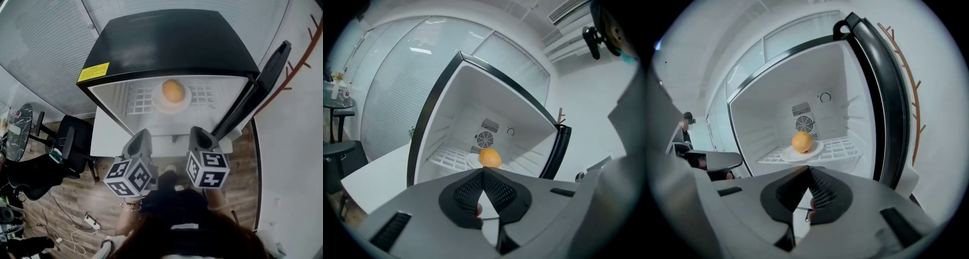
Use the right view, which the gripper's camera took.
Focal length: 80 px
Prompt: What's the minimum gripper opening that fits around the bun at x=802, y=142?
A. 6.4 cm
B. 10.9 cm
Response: A

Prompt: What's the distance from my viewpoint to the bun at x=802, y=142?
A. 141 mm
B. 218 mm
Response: B

